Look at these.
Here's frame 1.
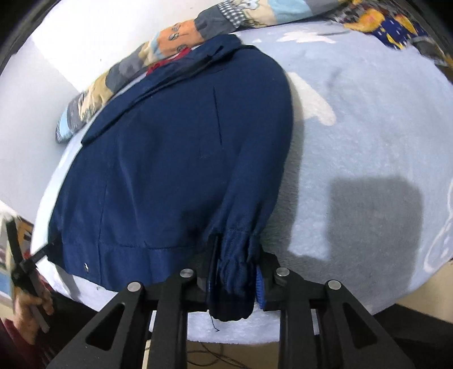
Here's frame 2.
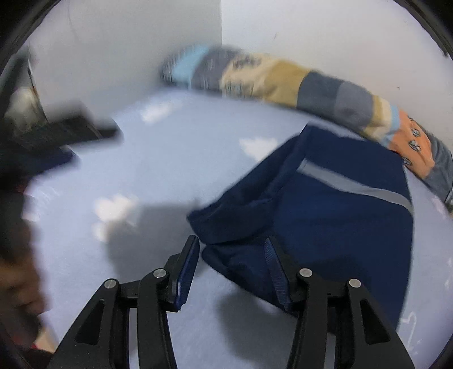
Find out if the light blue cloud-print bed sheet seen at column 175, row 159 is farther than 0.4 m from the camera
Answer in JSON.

{"result": false}

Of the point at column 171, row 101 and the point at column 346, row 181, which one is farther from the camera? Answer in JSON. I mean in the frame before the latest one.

{"result": "point at column 171, row 101"}

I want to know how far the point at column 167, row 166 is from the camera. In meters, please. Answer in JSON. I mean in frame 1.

{"result_m": 0.170}

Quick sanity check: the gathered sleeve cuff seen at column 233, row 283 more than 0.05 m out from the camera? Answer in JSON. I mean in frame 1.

{"result": true}

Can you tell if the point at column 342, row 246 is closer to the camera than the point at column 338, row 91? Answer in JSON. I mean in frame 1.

{"result": true}

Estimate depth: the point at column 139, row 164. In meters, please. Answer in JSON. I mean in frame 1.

{"result_m": 0.186}

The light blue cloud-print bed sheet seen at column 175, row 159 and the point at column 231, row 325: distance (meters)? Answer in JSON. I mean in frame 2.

{"result_m": 0.268}

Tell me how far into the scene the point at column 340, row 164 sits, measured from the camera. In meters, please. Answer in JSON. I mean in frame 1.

{"result_m": 0.113}

